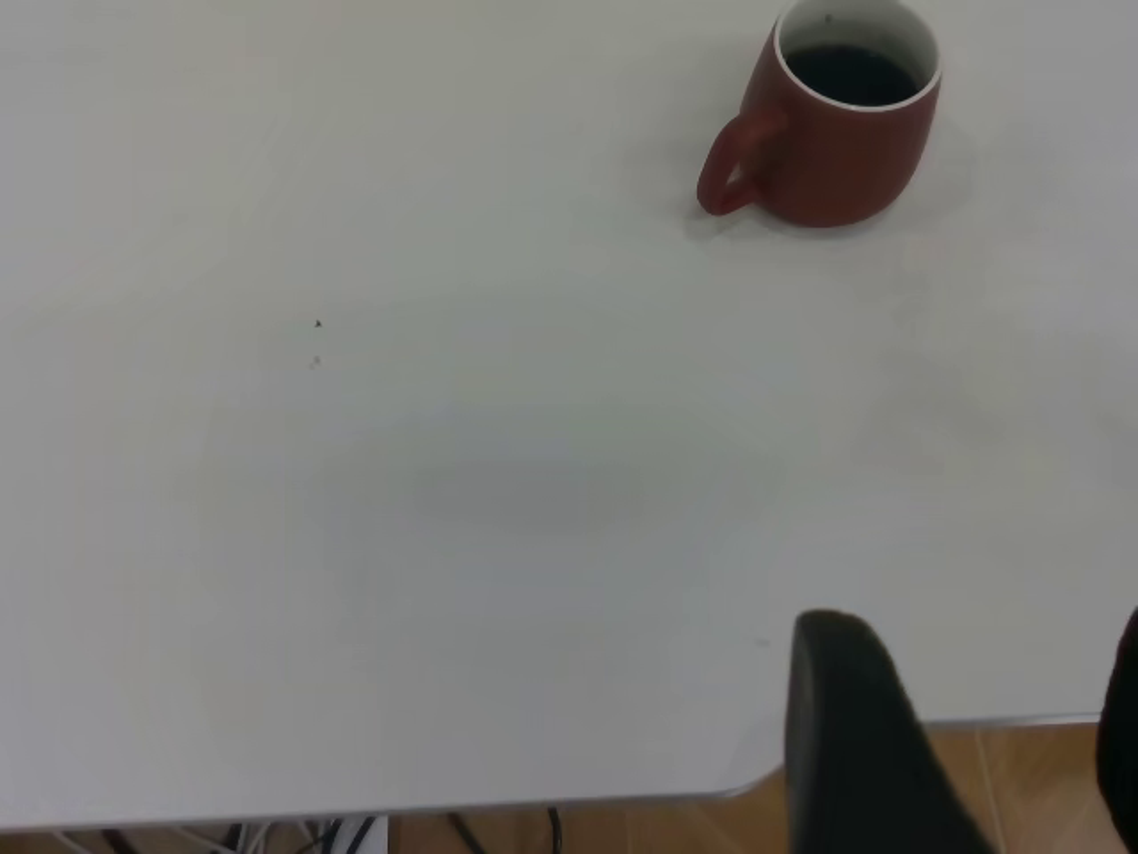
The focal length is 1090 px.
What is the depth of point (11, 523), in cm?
50.8
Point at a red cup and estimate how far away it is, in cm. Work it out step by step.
Pixel: (804, 155)
Edge pixels: (751, 81), (914, 165)
Apparent size = sqrt((914 - 751)^2 + (165 - 81)^2) = 183 px
True size: about 9.2 cm
Distance from the camera = focal length * true size / apparent size = 1090 * 9.2 / 183 = 54.8 cm
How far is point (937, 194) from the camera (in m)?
0.593
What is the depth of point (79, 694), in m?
0.474
